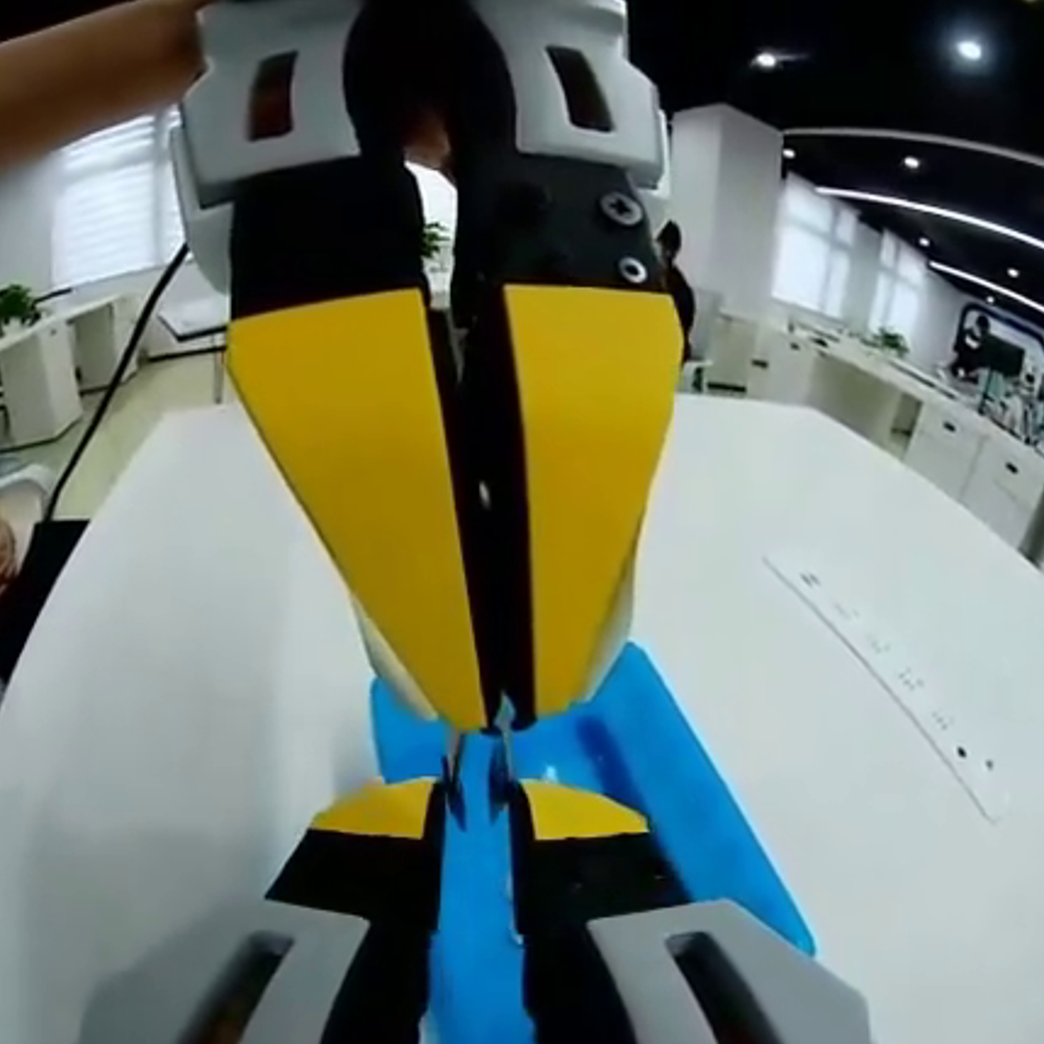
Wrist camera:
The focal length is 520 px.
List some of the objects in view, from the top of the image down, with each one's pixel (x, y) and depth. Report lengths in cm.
- white desk: [200, 324], 57.7 cm
- white cabinet: [100, 332], 281.7 cm
- white cabinet: [731, 346], 336.2 cm
- white cabinet: [782, 366], 261.3 cm

